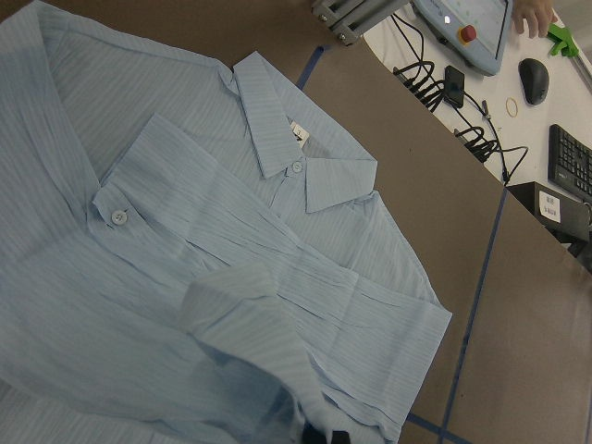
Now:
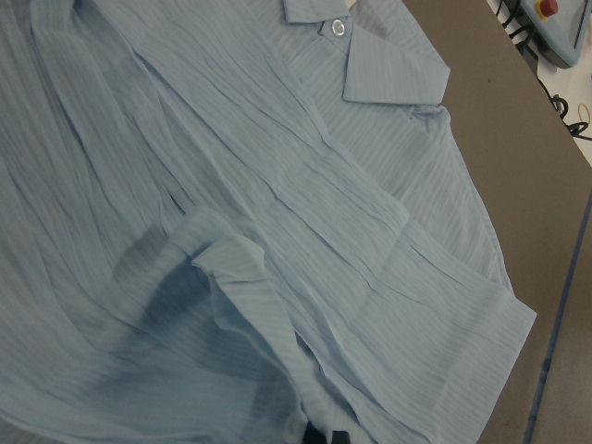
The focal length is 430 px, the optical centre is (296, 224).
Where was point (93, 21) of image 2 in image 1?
[162, 233]
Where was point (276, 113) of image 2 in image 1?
[267, 242]
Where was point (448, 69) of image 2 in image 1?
[375, 162]
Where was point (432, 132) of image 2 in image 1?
[368, 214]
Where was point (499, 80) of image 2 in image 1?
[418, 147]
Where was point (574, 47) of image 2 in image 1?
[496, 58]
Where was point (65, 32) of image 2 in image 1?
[150, 246]
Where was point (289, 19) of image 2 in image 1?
[265, 177]
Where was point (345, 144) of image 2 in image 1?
[312, 243]
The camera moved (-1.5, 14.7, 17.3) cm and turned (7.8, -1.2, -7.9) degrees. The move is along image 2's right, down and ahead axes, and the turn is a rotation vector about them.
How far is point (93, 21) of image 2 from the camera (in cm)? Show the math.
In image 1: (162, 233)
Lens distortion: small
Without the rotation = (162, 233) rotated by (-7.8, 1.2, 7.9) degrees = (167, 274)
Shift in y = 274 - 21 = 253 px
Pixels from centre = 274 - 224 = 50 px
Depth = (focal length × move down - pixels from centre × move ahead) / shift = (430 × 14.7 - 50 × 17.3) / 253 = (6321 - 865) / 253 = 5456 / 253 = 21.6 cm
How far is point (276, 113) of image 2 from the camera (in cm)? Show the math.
In image 1: (267, 242)
Lens distortion: small
Without the rotation = (267, 242) rotated by (-7.8, 1.2, 7.9) degrees = (269, 297)
Shift in y = 297 - 113 = 184 px
Pixels from centre = 297 - 224 = 73 px
Depth = (focal length × move down - pixels from centre × move ahead) / shift = (430 × 14.7 - 73 × 17.3) / 184 = (6321 - 1262.9) / 184 = 5058.1 / 184 = 27.5 cm
